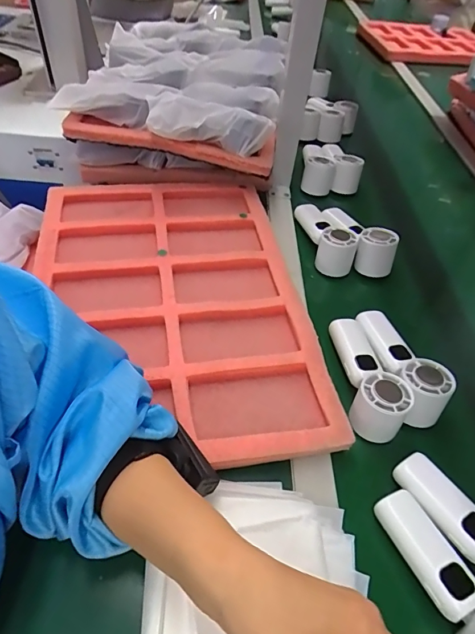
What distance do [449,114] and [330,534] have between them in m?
1.006

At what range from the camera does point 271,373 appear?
0.458 m

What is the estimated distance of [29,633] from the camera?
1.006ft

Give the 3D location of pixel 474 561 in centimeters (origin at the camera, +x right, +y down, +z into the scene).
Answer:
(20.4, 21.0, 34.7)

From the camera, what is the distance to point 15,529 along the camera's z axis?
30.8 centimetres

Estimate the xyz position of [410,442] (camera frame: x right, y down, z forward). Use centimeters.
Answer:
(19.0, 13.8, 44.5)

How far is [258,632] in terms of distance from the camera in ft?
0.693

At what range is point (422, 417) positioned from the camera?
433 millimetres

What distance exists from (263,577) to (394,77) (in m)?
1.402

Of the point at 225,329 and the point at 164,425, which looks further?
the point at 225,329

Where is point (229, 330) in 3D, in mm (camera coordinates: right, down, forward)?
(-10, 18, 509)

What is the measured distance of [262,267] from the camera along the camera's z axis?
0.576m

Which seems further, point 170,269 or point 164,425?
point 170,269

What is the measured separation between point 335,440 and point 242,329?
0.582 feet

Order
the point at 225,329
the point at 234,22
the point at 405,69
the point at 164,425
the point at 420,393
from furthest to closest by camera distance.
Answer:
the point at 234,22
the point at 405,69
the point at 225,329
the point at 420,393
the point at 164,425

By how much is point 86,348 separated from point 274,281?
0.300 meters

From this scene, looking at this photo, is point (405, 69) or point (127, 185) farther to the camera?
point (405, 69)

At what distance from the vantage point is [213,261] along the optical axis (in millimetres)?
561

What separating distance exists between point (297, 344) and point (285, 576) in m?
0.276

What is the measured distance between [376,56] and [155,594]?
1.529m

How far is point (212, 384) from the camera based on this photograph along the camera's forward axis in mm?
456

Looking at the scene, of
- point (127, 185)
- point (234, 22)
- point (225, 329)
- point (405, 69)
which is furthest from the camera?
point (234, 22)

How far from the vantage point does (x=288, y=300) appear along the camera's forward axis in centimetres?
52.2
